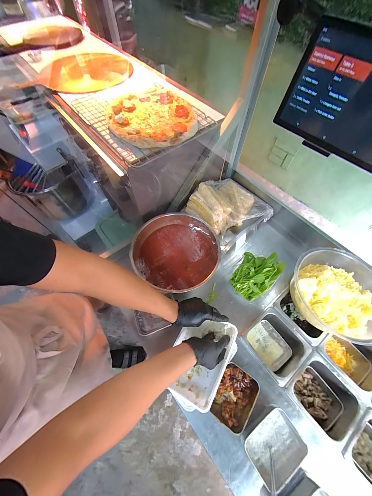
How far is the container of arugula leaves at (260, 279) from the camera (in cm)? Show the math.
Edges: (275, 252), (241, 296)
True size ≈ 20.2 cm
Size in the image = √((275 - 241)² + (296 - 252)²) = 56 px
Focal length ≈ 180 px
Distance = focal length · true size / size in the image = 180 · 20.2 / 56 = 64.9 cm
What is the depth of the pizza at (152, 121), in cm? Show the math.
Edges: (106, 118), (196, 119)
True size ≈ 29.5 cm
Size in the image = √((196 - 106)² + (119 - 118)²) = 90 px
Distance = focal length · true size / size in the image = 180 · 29.5 / 90 = 59.0 cm
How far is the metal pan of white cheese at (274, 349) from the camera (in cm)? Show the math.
Edges: (257, 322), (297, 370)
True size ≈ 21.4 cm
Size in the image = √((297 - 257)² + (370 - 322)²) = 62 px
Distance = focal length · true size / size in the image = 180 · 21.4 / 62 = 62.1 cm
